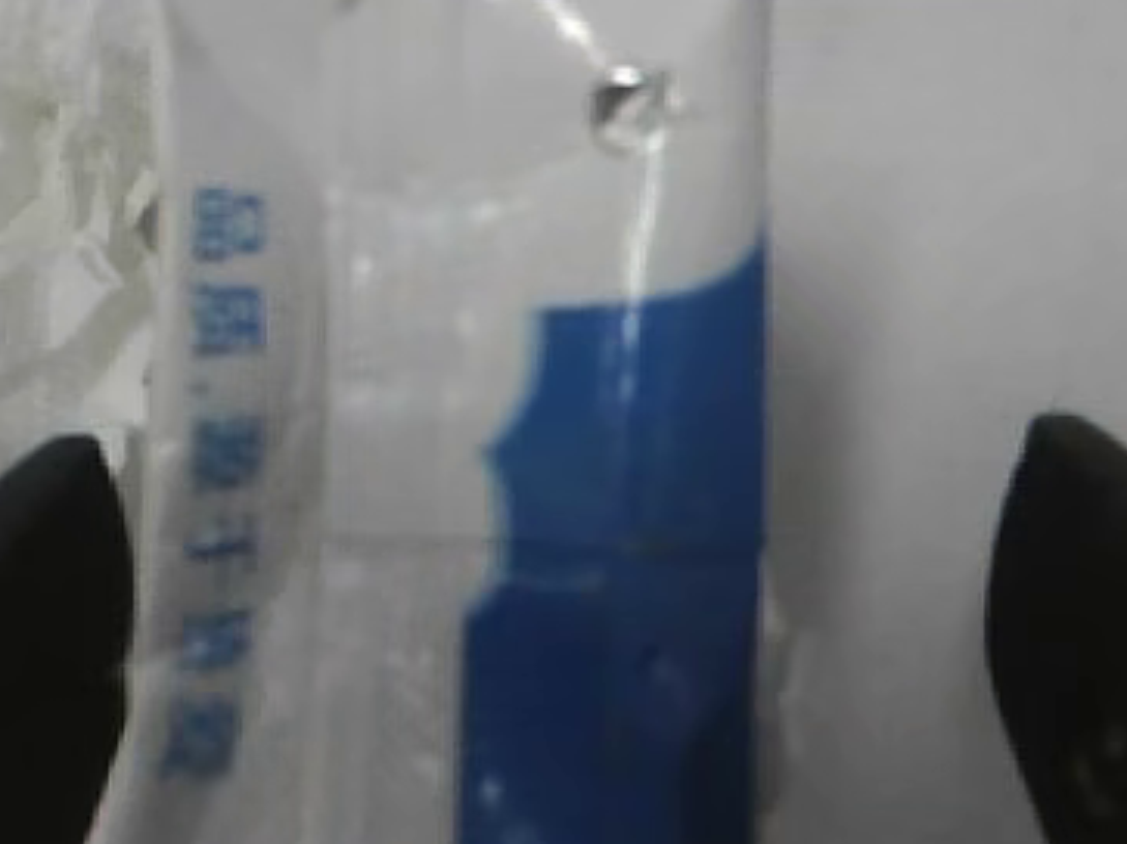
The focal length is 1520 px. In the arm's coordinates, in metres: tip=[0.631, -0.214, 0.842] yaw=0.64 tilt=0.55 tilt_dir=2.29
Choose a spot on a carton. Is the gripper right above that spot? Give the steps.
Carton: at (470, 516)
Going straight down, the gripper lands at: (572, 557)
Error right in the picture ≈ -0.004 m
Error up in the picture ≈ 0.006 m
Picture right, in the arm's axes = (cos(yaw), sin(yaw)) = (cos(0.64), sin(0.64)) = (0.802, 0.597)
Picture up, in the arm's axes = (-sin(yaw), cos(yaw)) = (-0.597, 0.802)
Move = error right × picture right + error up × picture up = -0.004 × (0.802, 0.597) + 0.006 × (-0.597, 0.802) = (-0.007, 0.002) m
New position = tip + move = (0.631, -0.214) + (-0.007, 0.002) = (0.624, -0.212) m
Distance to move = √((-0.007)² + 0.002²) = 0.007 m
Lined up (within 0.02 m)? 0.007 < 0.02, so yes
